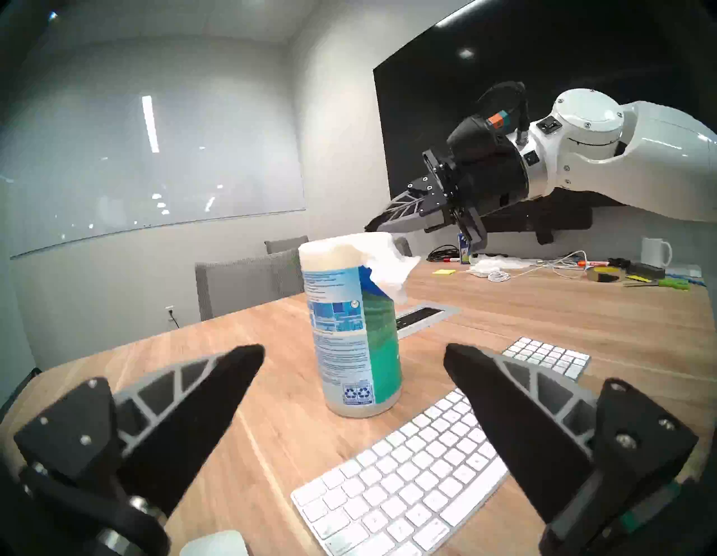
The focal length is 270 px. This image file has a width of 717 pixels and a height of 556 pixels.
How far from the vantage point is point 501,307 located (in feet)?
2.043

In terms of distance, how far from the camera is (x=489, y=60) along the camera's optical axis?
96.7 centimetres

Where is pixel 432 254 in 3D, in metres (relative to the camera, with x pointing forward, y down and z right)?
(1.514, -0.123, 0.427)

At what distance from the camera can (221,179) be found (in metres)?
2.434

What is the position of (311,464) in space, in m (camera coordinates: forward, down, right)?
(0.258, 0.191, -0.045)

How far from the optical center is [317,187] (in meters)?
2.648

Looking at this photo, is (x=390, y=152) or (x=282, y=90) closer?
(x=390, y=152)

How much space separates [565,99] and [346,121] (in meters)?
2.111

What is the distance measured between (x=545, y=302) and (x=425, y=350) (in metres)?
0.358

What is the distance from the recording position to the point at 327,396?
336 millimetres

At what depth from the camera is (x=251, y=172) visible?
8.482ft

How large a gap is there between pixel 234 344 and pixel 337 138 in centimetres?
206.2

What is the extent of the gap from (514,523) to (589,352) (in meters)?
0.317

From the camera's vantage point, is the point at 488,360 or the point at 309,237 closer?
the point at 488,360

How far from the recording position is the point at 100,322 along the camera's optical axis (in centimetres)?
194.7

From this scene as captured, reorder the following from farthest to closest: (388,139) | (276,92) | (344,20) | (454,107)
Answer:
(276,92)
(344,20)
(388,139)
(454,107)

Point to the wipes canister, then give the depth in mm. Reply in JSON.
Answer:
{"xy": [351, 330], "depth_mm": 297}

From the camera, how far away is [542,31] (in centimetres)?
75.3
